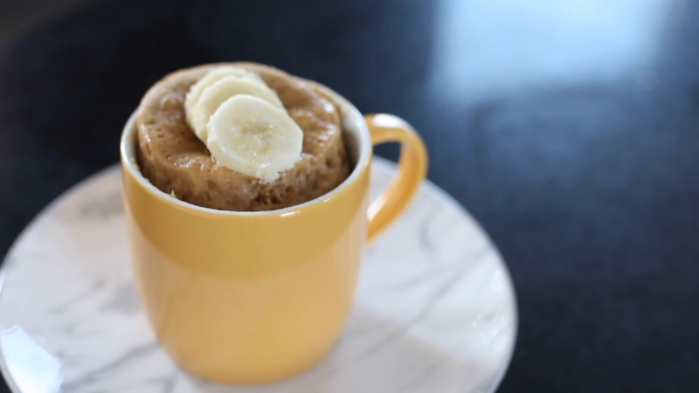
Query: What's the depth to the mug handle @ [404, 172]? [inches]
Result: 16.8 in from the camera.
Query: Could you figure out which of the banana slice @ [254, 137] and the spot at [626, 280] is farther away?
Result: The more distant is the spot at [626, 280].
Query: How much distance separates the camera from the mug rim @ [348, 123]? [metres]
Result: It's about 0.380 m away.
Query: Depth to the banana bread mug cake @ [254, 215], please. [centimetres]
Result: Its depth is about 33.3 cm.
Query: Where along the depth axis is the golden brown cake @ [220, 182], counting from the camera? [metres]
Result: Approximately 0.339 m.
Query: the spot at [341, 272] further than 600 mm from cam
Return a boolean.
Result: False
